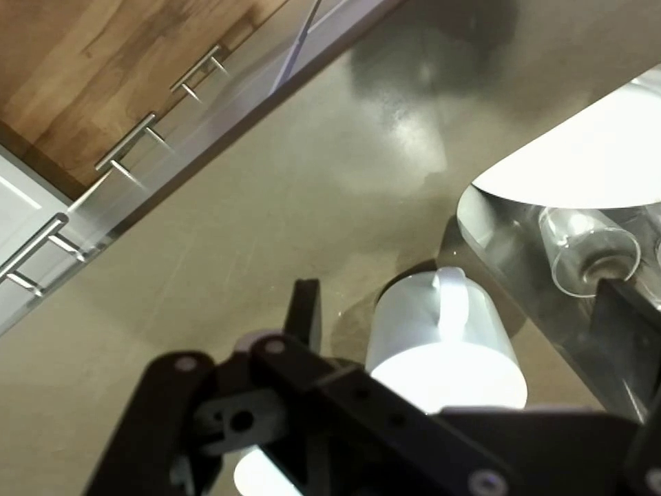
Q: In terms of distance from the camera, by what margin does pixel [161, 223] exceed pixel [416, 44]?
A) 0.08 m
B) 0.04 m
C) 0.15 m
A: A) 0.08 m
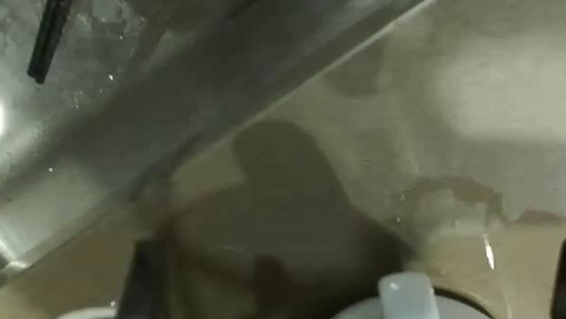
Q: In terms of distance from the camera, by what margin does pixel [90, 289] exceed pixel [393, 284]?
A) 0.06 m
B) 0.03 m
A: A) 0.06 m
